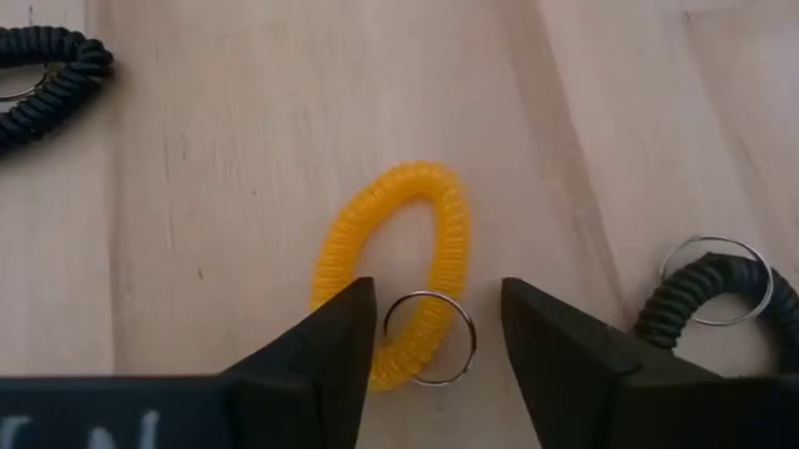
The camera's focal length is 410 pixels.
Q: After a pan to centre the black spring keychain at [38, 45] that stops halfway, on which side of centre does the black spring keychain at [38, 45] remain, left or right?
A: left
Q: Suppose the orange spring keychain at [415, 180] is dragged straight away from the black spring keychain at [38, 45]. Which way does it move in the camera's view, right or left?
A: right
Q: With a dark bar growing down from the image's top, would the orange spring keychain at [415, 180] stay uncovered longer than the black spring keychain at [38, 45]?
A: yes
